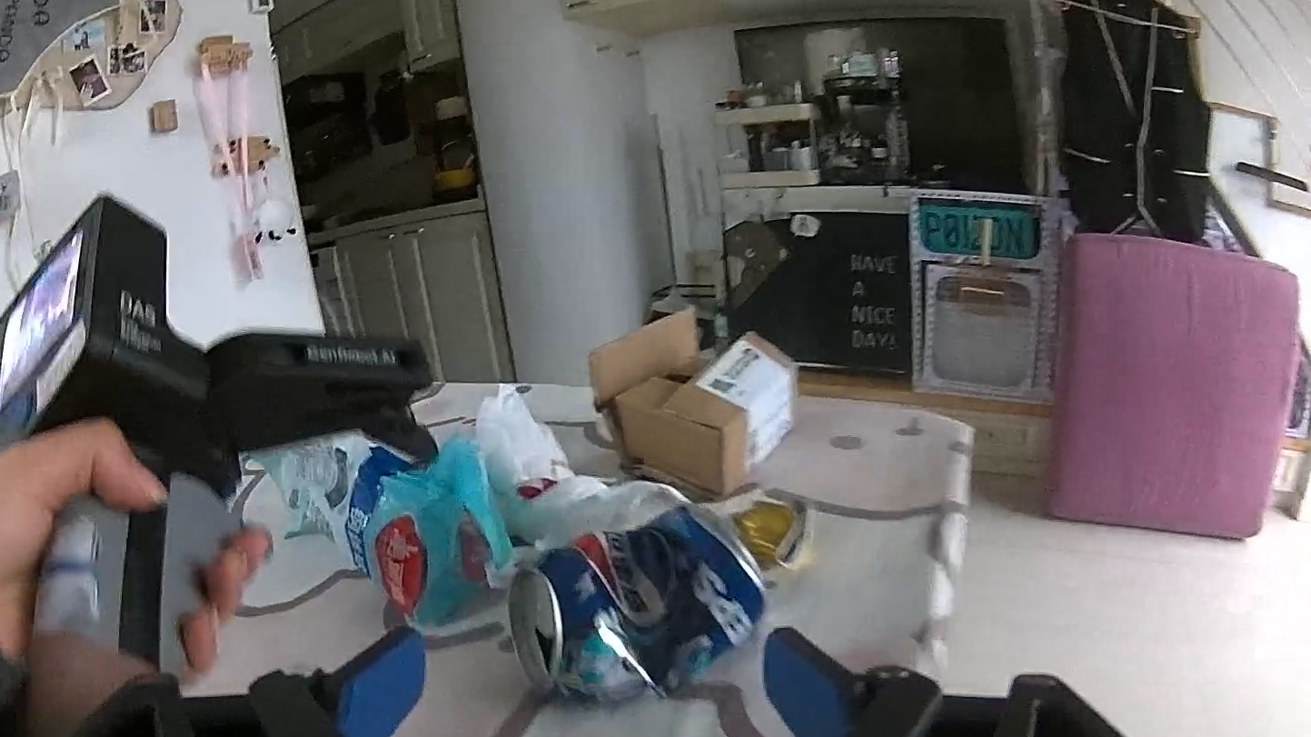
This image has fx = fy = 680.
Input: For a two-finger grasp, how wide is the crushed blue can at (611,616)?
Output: About 4.1 in.
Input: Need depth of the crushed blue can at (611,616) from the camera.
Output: About 9.9 in.
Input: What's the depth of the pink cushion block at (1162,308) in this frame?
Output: About 46.1 in.
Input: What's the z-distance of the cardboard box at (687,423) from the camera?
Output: About 15.5 in.
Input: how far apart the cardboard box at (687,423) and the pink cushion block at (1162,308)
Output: About 61.2 in.
